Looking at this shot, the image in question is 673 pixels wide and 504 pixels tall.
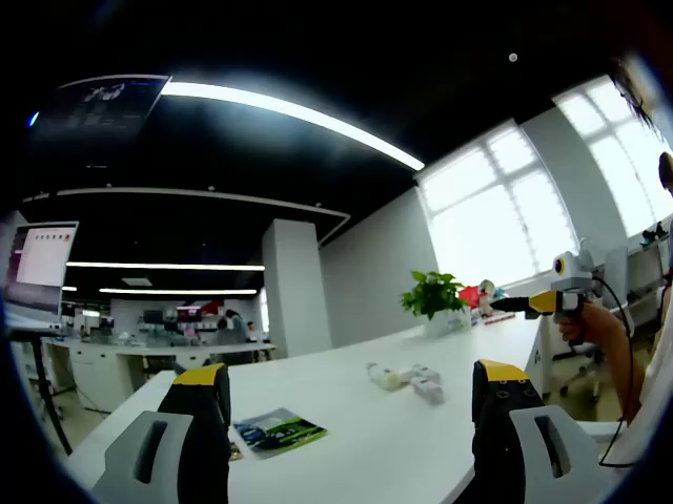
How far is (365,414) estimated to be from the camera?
31.8 centimetres

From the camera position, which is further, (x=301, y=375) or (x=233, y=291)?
(x=233, y=291)

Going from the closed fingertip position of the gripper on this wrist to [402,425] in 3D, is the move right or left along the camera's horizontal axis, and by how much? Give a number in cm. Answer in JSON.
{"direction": "right", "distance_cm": 8.1}

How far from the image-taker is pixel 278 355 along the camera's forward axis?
292.6 centimetres

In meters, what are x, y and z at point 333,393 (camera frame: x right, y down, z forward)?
(-0.032, 0.301, 0.460)

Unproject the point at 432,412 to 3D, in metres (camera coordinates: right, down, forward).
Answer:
(0.131, 0.226, 0.270)

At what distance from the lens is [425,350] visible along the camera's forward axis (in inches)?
30.19

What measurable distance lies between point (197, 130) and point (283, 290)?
7.619 feet

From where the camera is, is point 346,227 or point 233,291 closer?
point 346,227

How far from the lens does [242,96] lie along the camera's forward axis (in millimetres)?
1154

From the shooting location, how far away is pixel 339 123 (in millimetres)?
1659

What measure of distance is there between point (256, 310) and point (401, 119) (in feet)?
18.29

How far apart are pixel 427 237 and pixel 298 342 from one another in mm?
2161

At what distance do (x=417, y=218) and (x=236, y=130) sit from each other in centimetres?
247.2

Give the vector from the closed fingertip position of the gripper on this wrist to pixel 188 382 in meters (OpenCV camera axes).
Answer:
(-0.070, 0.004, -0.052)

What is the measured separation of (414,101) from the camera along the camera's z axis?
6.030ft

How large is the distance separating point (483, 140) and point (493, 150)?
0.680 ft

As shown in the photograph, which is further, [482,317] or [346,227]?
[346,227]

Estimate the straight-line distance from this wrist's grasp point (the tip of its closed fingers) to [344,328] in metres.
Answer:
3.88

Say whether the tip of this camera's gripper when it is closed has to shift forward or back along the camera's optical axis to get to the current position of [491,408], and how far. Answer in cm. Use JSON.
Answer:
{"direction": "back", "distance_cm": 6.6}

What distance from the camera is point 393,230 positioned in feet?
10.18

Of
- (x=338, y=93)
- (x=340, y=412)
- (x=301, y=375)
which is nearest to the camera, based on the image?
(x=340, y=412)

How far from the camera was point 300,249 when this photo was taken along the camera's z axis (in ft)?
10.75

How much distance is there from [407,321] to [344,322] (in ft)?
4.51

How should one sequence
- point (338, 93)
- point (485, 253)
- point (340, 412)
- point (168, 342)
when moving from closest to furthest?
1. point (340, 412)
2. point (338, 93)
3. point (485, 253)
4. point (168, 342)

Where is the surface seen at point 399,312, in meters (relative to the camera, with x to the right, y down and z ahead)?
(0.700, 0.645, 2.932)

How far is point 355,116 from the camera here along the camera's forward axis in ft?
6.54
